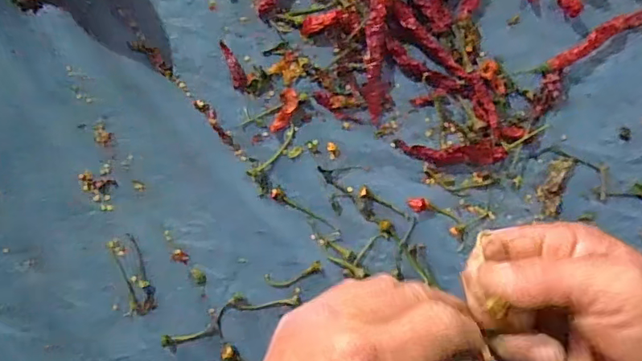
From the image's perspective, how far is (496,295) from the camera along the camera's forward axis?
25.5cm

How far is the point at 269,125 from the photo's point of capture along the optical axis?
408 mm

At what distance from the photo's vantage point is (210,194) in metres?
0.41

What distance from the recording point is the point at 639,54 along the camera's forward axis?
1.393 ft

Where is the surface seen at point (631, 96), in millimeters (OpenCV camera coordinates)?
(251, -68, 425)

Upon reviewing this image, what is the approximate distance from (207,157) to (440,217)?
0.631 feet

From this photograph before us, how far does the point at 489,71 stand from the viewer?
412 millimetres

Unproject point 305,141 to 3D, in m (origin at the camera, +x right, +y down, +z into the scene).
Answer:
(-0.013, -0.031, 0.410)

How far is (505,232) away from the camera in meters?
0.28

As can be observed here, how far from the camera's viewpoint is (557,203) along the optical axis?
417 mm

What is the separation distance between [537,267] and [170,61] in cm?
30.7

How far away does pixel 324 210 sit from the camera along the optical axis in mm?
411

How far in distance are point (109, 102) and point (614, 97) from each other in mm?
410

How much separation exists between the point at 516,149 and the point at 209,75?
0.25 metres

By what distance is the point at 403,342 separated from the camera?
0.22m

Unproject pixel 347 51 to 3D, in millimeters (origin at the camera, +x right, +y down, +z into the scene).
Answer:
(21, -105, 413)

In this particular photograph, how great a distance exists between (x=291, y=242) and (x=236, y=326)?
0.260 feet

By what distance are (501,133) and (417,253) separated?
116 millimetres
